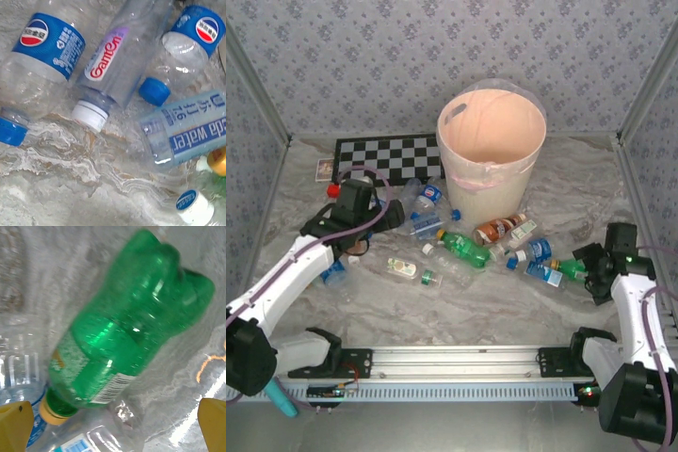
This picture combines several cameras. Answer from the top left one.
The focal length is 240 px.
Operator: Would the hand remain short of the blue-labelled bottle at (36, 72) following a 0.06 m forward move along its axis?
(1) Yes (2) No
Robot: (1)
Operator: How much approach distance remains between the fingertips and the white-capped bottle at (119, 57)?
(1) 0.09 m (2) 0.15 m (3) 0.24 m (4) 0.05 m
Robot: (2)
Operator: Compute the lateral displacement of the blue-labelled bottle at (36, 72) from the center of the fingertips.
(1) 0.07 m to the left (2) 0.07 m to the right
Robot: (1)
